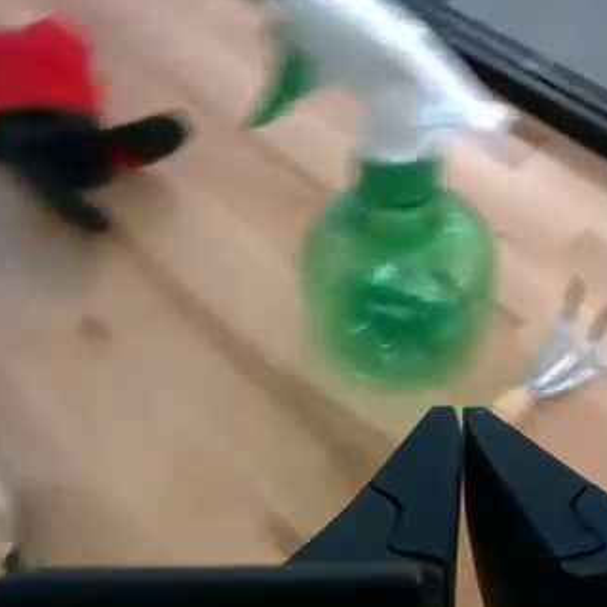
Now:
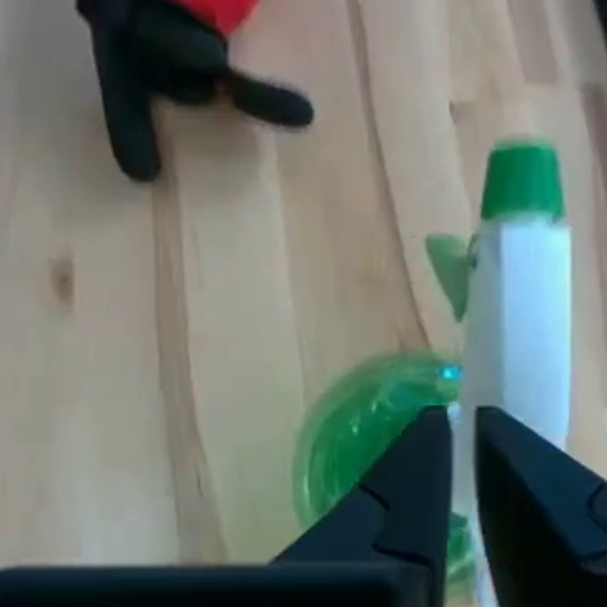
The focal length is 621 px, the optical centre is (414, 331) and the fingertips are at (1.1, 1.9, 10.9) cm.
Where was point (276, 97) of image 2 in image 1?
[151, 128]
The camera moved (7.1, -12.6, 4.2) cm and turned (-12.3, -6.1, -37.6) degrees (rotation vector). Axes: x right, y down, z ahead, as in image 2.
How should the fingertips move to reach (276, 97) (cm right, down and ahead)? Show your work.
In image 1: (151, 128)
Lens distortion: small
With the camera's turn undone = (151, 128) rotated by (12.3, 6.1, 37.6) degrees = (432, -131)
Disparity in y = -131 - 97 = -228 px
Pixels from centre = -131 - 331 = -462 px
Depth = (focal length * move down - pixels from centre * move ahead) / disparity = (621 * (-12.6) - (-462) * 4.2) / (-228) = (-7824.6 - (-1940.4)) / (-228) = -5884.2 / (-228) = 25.8 cm
Right of the camera = (x - centre x) * depth / focal length = (276 - 414) * 25.8 / 621 = -5.7 cm
Down from the camera = (y - centre y) * depth / focal length = (97 - 331) * 25.8 / 621 = -9.7 cm
From the fingertips = (right, down, depth) - fingertips = (-5.7, -9.7, 25.8) - (1.1, 1.9, 10.9) = (-6.8, -11.6, 14.9) cm
Would the fingertips close on that exact spot? no
